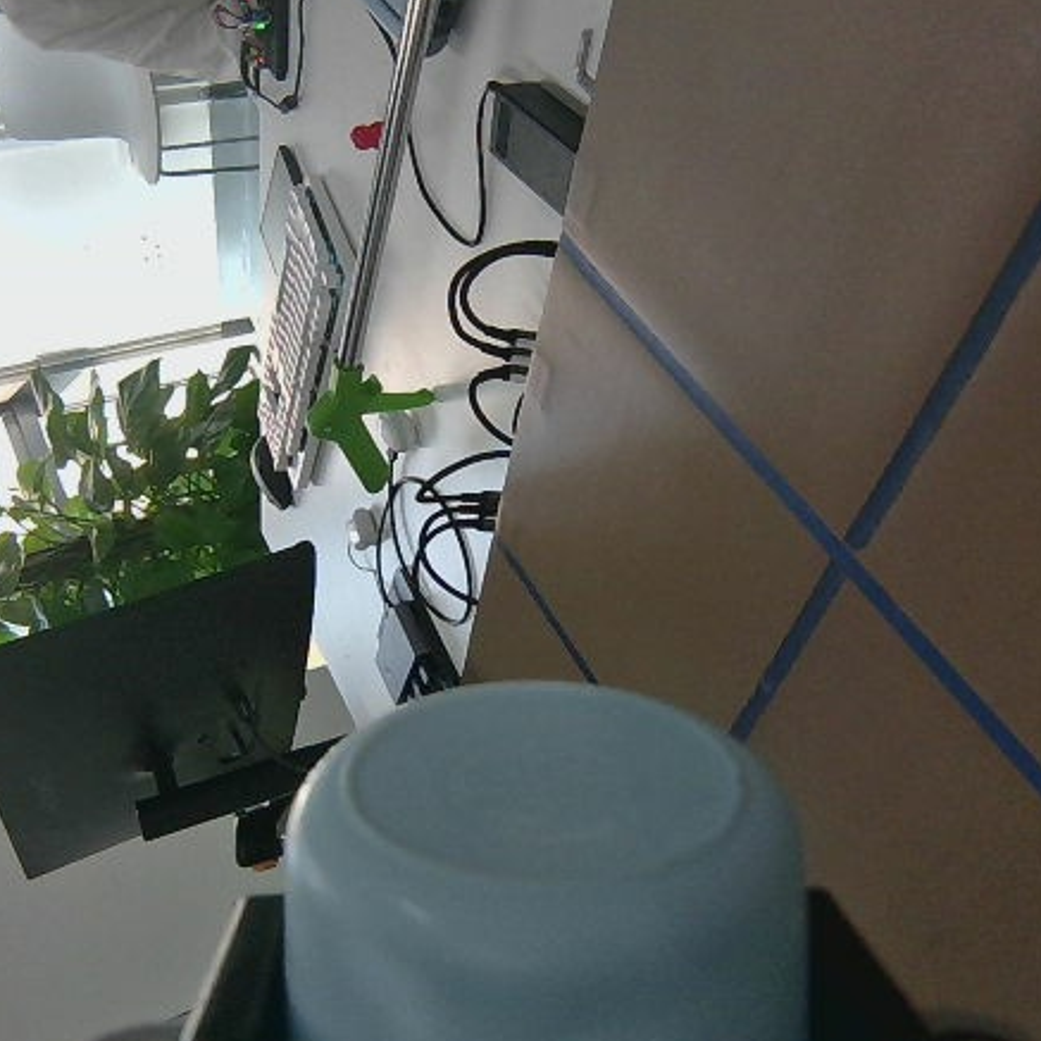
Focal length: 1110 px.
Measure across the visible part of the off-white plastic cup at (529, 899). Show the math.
Actual size ≈ 5.4 cm
Endpoints: (287, 899), (803, 899)
Apparent size = 803 - 287 = 516 px
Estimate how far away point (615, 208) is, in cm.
53.8
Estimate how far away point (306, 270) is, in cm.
111.5
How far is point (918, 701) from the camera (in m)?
0.447
